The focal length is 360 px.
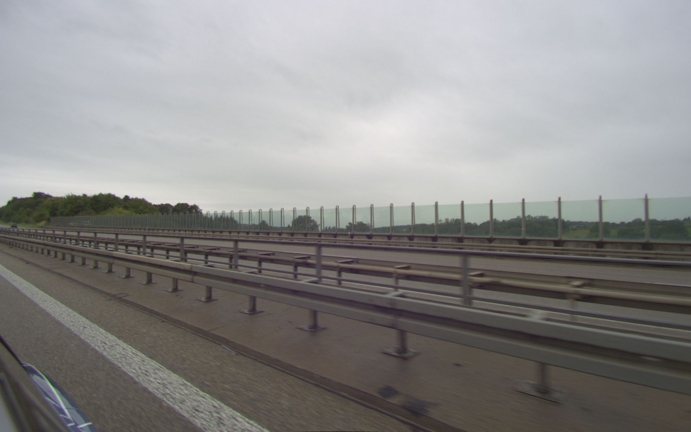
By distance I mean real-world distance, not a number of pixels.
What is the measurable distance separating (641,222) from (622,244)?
145 centimetres

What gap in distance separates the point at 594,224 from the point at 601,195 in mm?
1620

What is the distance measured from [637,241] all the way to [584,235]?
2333 millimetres

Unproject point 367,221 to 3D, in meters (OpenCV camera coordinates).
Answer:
(2.34, 0.59, 31.00)

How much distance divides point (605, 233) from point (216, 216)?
4190 cm

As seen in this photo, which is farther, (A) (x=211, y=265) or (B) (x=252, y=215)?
(B) (x=252, y=215)

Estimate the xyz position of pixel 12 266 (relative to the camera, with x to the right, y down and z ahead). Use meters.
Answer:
(-11.21, 1.72, 12.27)

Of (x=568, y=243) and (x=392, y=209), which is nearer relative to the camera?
(x=568, y=243)

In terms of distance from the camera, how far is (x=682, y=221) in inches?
707

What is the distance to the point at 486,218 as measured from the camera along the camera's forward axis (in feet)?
80.0

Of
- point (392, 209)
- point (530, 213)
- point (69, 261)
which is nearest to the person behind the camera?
point (69, 261)

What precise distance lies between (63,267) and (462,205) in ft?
73.9

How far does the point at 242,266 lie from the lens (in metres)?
12.9

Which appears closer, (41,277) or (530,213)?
(41,277)

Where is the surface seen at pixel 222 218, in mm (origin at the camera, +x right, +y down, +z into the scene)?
(-15293, 501, 46592)

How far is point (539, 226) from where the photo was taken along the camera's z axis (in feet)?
72.6

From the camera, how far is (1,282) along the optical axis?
8.98 metres

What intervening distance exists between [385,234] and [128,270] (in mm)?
21740

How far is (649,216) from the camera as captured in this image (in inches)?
737

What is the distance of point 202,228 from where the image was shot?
50.3 metres

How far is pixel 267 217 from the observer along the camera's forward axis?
1593 inches

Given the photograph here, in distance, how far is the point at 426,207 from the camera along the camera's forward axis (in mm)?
27351

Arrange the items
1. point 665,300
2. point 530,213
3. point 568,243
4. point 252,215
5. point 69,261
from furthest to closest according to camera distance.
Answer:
point 252,215
point 530,213
point 568,243
point 69,261
point 665,300
